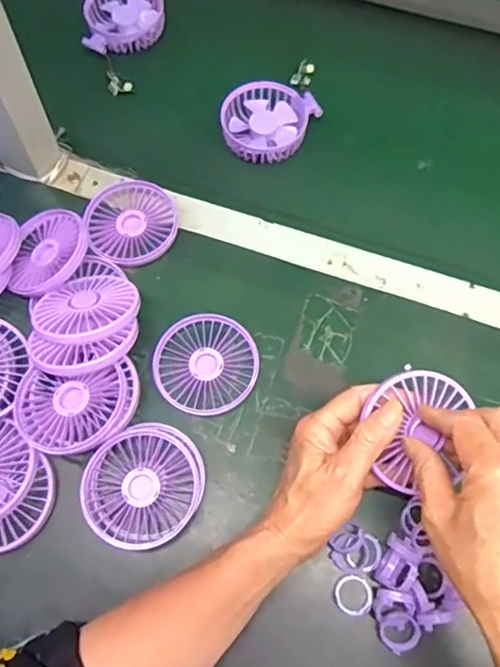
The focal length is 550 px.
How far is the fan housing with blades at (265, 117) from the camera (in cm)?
59.2
